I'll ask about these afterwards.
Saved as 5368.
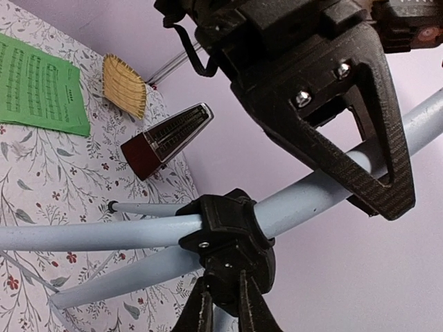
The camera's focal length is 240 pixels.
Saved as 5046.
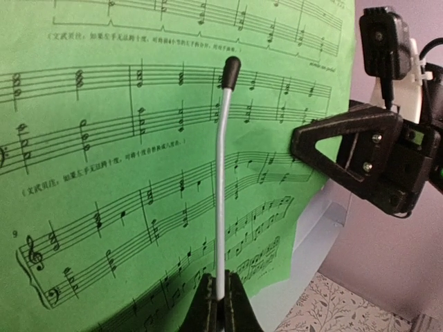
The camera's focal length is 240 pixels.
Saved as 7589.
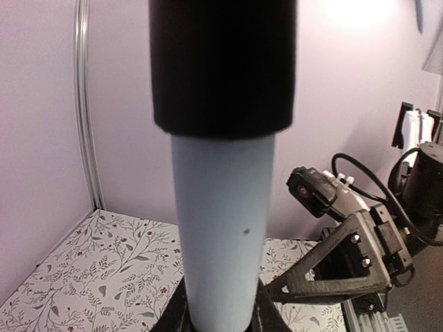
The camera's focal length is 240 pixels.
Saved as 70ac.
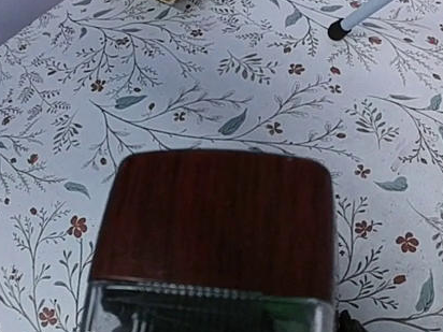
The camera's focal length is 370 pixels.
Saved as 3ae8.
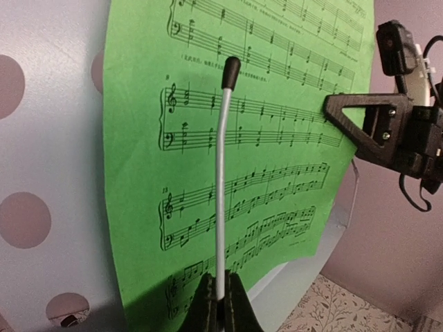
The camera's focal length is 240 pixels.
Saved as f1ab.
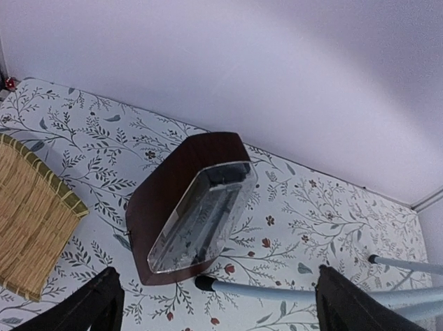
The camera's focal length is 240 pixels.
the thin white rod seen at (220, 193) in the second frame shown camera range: 0.084 m
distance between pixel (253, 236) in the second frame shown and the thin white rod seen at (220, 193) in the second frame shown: 0.085 m
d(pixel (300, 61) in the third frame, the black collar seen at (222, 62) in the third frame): 0.546 m
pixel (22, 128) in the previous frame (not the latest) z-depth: 0.060 m
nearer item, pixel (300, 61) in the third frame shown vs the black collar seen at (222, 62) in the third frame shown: The black collar seen at (222, 62) in the third frame shown
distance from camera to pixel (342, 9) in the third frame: 0.432 m
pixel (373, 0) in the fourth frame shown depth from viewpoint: 0.287 m
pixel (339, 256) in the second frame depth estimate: 0.713 m
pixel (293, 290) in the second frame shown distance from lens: 0.200 m
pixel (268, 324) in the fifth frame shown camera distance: 0.167 m
